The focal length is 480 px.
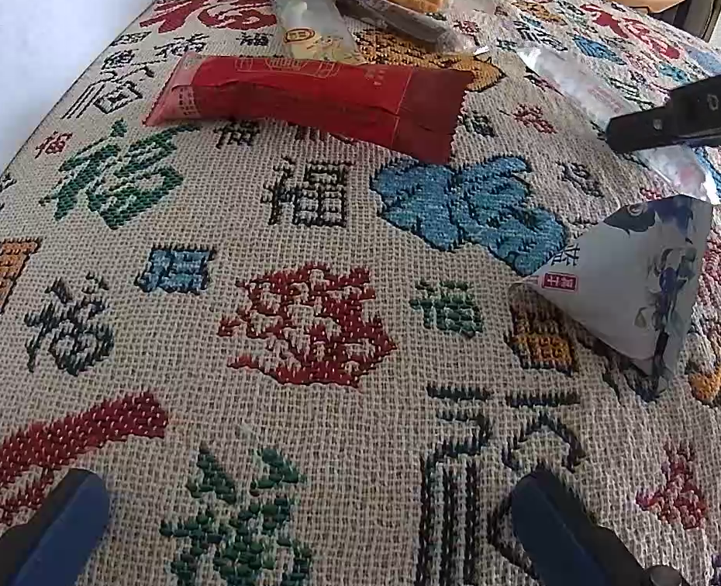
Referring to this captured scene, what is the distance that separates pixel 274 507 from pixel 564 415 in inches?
3.24

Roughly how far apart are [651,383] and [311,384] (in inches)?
4.28

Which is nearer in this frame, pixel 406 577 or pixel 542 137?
pixel 406 577

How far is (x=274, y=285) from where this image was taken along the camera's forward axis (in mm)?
142

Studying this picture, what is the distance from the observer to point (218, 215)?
0.516ft

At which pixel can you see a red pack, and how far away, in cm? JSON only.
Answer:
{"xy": [316, 102], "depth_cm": 16.8}

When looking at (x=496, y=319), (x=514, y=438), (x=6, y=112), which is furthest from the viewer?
(x=6, y=112)

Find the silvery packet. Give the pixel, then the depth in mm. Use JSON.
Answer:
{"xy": [573, 83], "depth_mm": 252}

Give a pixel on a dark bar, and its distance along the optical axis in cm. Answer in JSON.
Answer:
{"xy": [401, 20], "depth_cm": 26.3}

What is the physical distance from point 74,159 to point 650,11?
6.620ft

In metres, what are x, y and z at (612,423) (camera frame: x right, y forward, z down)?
(0.075, 0.123, 0.036)

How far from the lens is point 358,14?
11.10 inches

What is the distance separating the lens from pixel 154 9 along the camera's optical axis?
0.293m

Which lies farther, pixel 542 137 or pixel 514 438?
pixel 542 137

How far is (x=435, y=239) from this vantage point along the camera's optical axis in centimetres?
15.9

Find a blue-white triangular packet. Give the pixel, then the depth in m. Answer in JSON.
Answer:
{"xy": [633, 277], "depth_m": 0.121}

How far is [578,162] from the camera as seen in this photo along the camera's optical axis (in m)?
0.201

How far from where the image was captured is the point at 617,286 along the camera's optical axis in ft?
0.403

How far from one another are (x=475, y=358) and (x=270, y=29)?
24.1cm

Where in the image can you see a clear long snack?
[308,18]

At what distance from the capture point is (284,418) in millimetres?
117

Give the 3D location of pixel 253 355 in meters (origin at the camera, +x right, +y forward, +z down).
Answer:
(-0.029, 0.127, 0.017)
